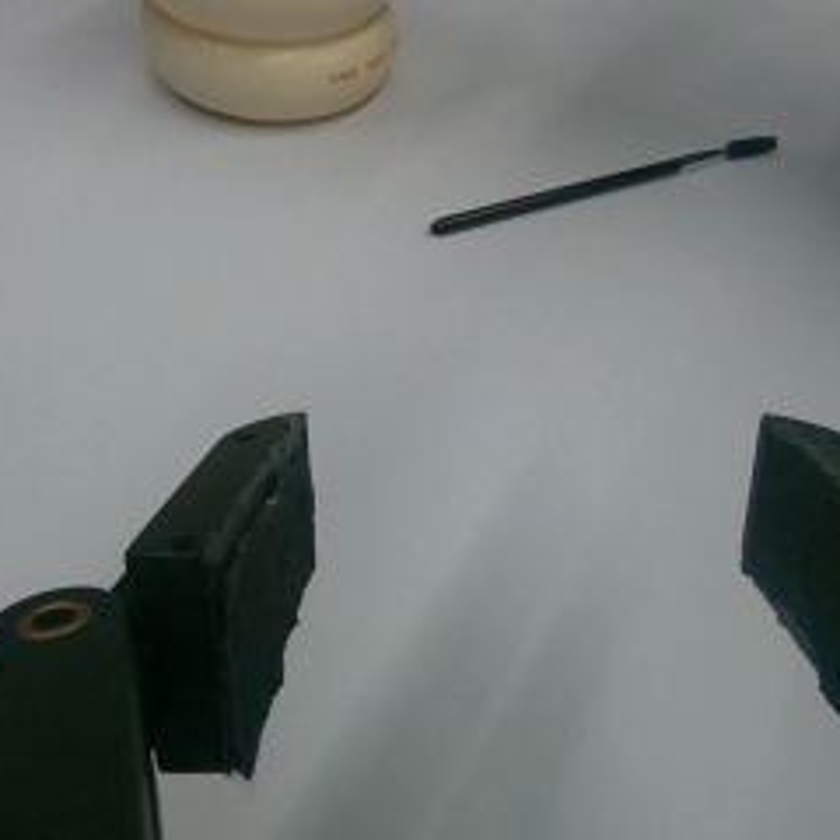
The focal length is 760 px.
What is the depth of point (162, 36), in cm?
28.2
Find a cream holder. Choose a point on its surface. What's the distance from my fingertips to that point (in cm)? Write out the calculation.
Where the fingertips would meet: pixel (530, 471), depth ≈ 11.4 cm
Cream holder: pixel (267, 78), depth ≈ 28.1 cm
Forward = object depth − fingertip depth = 28.1 − 11.4 = 16.7 cm
Right of the fingertips ≈ -8.3 cm
Down from the fingertips ≈ -13.5 cm
Distance = √(forward² + right² + down²) = √(16.7² + (-8.3)² + (-13.5)²) = 23.0 cm
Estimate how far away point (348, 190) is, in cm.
28.1
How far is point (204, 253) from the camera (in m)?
0.253
